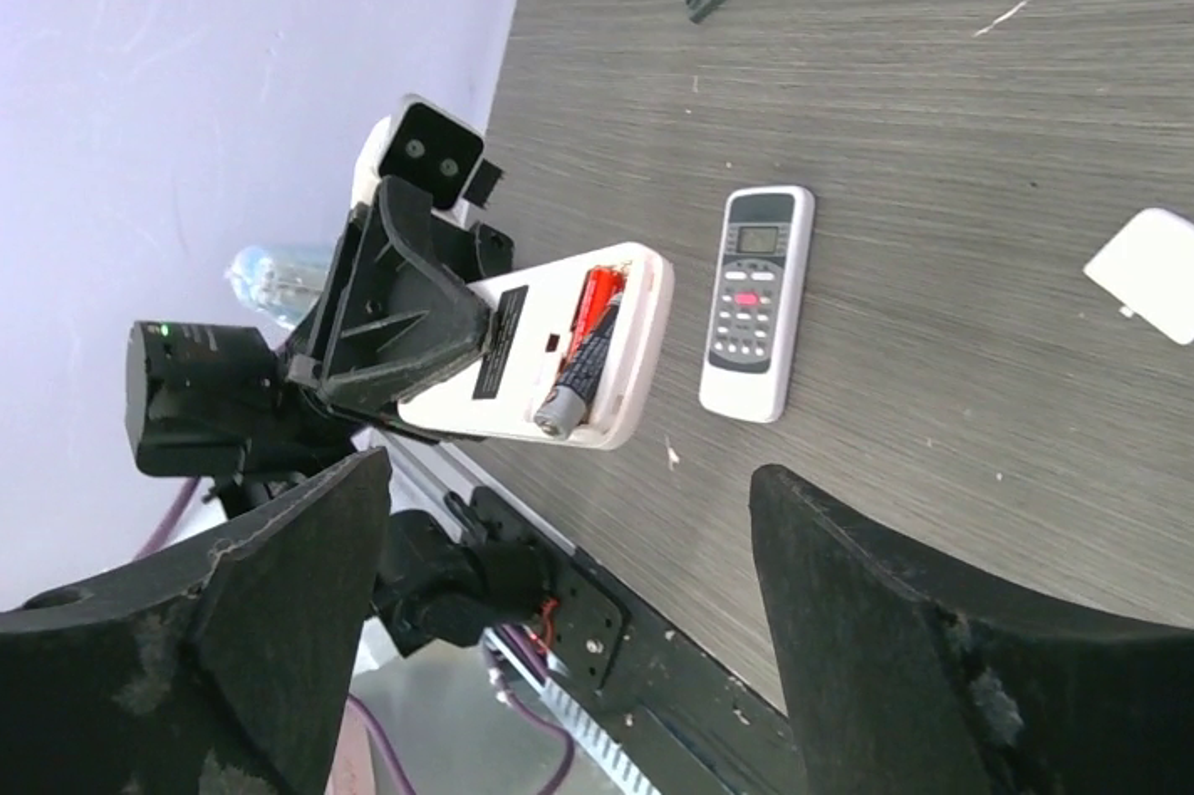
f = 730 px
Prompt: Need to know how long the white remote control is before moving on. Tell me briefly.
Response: Best guess, 13.3 cm.

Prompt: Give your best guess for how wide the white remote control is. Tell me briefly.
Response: Close to 5.3 cm.

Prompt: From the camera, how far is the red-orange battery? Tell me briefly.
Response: 19.2 cm from the camera.

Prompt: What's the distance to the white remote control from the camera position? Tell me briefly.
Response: About 41.2 cm from the camera.

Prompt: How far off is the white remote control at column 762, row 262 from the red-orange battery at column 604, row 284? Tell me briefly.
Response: 24.5 cm

